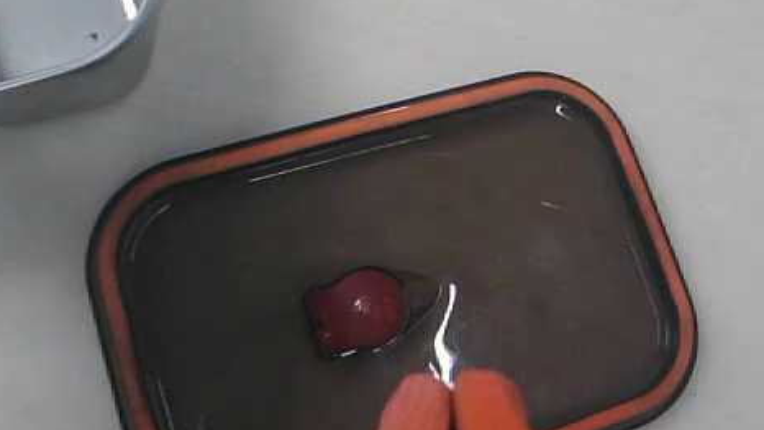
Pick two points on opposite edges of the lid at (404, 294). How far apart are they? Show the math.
Actual size ≈ 22.2 cm
Endpoints: (117, 396), (653, 206)
Apparent size = √((653 − 117)² + (396 − 206)²) = 569 px
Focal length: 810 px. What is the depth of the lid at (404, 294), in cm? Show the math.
Depth = focal length × actual size ÷ apparent size = 810 × 22.2 ÷ 569 = 31.6 cm
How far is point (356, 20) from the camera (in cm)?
34.7
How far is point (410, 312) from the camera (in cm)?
31.6
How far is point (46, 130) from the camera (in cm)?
31.3
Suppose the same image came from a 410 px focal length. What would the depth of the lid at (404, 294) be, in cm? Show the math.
Depth = focal length × actual size ÷ apparent size = 410 × 22.2 ÷ 569 = 16.0 cm
